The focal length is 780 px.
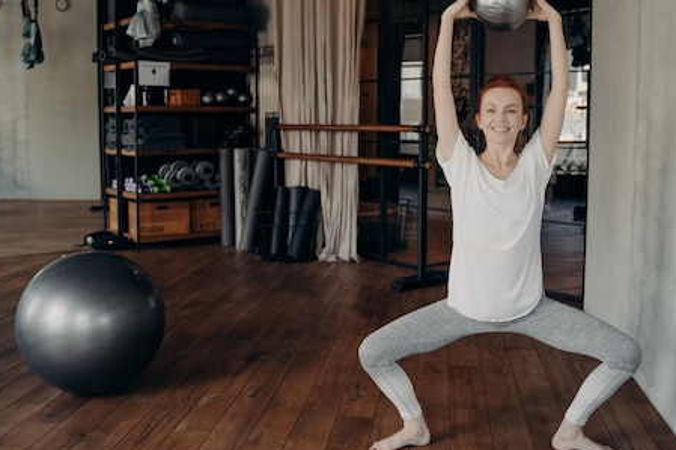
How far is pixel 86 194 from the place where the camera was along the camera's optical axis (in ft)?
29.8

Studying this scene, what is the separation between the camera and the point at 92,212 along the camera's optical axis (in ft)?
29.1

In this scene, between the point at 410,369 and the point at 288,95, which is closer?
the point at 410,369

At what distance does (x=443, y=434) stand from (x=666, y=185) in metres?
1.23

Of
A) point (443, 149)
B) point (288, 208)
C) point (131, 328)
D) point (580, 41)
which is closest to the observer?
point (443, 149)

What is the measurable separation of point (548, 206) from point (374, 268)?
3102mm

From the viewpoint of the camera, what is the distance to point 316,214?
6.41 metres

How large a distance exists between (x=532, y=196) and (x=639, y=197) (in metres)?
0.97

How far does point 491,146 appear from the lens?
2561mm

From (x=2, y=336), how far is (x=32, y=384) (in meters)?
0.87

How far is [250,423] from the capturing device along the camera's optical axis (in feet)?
9.74

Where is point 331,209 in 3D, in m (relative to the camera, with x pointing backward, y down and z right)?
(-6.38, -0.13, -0.05)

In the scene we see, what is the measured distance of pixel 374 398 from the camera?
3224 mm

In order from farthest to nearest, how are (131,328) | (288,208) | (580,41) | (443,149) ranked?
(288,208) → (580,41) → (131,328) → (443,149)

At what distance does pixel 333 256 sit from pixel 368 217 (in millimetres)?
466

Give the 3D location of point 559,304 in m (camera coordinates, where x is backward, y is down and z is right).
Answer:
(-2.59, 0.27, 0.74)

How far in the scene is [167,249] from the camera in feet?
22.8

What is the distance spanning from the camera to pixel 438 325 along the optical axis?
8.43ft

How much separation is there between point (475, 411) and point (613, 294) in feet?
3.45

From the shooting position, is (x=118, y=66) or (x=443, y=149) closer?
(x=443, y=149)

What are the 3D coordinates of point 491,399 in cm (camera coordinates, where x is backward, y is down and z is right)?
(-319, 71, 63)

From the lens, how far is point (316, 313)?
4.60 m

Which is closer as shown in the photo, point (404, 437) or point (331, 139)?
point (404, 437)
